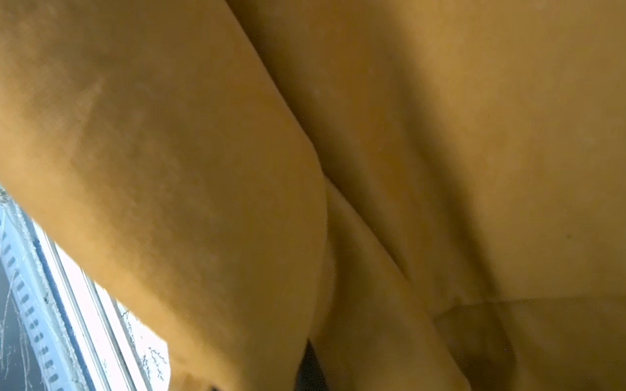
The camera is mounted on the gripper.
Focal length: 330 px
Would you say pixel (223, 352) sits under 3 centimeters away from the camera? Answer yes or no.
no
Judging by depth only, is pixel (264, 355) nearer to the viewer than pixel (412, 68)? Answer yes or no.
yes
what is distance between pixel (223, 352) and pixel (412, 68)
8.4 centimeters
I'd like the distance from the camera to pixel (594, 184).
9.4 centimeters
Give an estimate of the distance between pixel (131, 388) and pixel (293, 368).
20.7 centimeters
